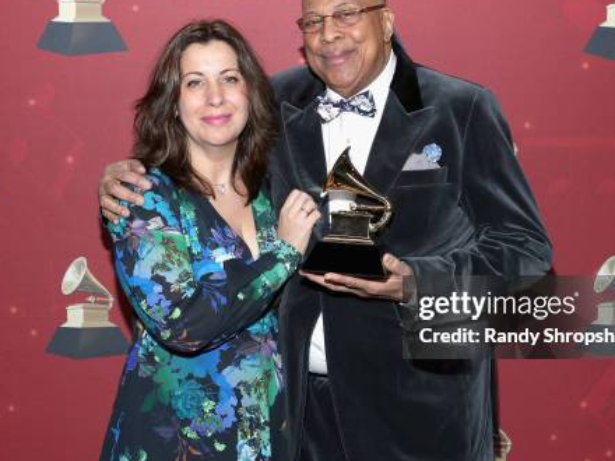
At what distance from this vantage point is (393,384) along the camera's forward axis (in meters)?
2.47

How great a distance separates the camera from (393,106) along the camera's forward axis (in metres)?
2.51

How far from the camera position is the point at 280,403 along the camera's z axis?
2.35 meters

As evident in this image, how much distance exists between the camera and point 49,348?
11.3ft

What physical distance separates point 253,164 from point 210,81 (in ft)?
0.80

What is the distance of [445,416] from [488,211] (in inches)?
21.1

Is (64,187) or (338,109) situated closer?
(338,109)

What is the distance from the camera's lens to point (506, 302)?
281 cm

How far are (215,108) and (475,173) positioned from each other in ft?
2.27

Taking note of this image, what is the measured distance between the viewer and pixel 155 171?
2.30 meters

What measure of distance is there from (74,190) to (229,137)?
1232 millimetres

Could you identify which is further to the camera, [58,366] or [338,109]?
[58,366]

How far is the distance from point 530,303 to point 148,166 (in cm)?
144

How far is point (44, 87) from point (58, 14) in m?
0.25

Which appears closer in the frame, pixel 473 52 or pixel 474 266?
pixel 474 266

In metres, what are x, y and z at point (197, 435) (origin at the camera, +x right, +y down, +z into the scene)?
(-0.25, 0.46, 2.24)

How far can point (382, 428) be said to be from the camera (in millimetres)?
2466

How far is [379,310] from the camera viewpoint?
248 centimetres

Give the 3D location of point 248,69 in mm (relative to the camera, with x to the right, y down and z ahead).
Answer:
(-144, -391, 2381)

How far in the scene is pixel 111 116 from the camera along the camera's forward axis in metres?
3.36

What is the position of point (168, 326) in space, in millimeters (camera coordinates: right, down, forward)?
(-303, 209, 2152)
